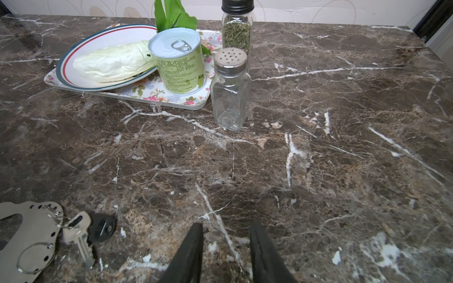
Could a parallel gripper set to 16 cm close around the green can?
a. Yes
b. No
a
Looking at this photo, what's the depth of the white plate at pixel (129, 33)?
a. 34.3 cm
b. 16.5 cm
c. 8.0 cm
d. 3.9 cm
a
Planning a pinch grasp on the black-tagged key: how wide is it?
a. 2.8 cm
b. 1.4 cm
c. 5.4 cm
a
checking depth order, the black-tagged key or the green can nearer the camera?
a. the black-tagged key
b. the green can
a
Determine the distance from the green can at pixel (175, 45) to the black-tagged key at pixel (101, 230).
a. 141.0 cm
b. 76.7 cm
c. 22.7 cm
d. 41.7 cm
c
